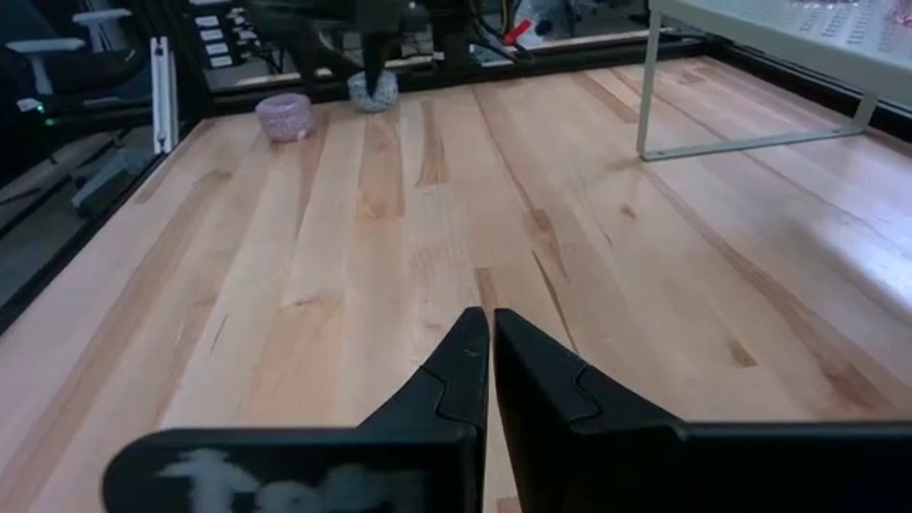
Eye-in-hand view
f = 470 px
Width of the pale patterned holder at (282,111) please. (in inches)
It's about 2.2 in across.
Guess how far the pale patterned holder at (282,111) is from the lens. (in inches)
The depth is 20.3 in.
